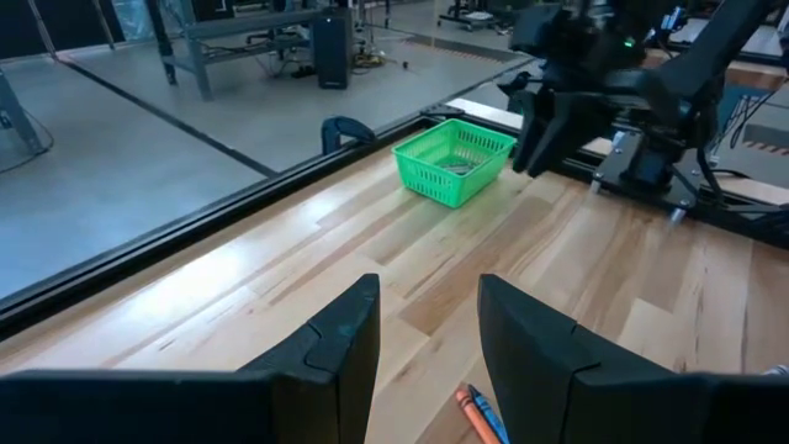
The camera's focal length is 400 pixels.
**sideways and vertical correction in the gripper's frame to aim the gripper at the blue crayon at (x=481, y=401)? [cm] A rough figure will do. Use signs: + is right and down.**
(5, 17)

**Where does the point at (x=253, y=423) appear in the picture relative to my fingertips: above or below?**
below

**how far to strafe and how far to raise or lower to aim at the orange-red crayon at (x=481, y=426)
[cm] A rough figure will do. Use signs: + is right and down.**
(5, 18)

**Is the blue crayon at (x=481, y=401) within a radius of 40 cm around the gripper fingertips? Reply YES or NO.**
YES

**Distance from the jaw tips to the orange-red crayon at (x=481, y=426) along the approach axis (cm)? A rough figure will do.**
12

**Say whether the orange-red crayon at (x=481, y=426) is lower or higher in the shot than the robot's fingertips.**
lower

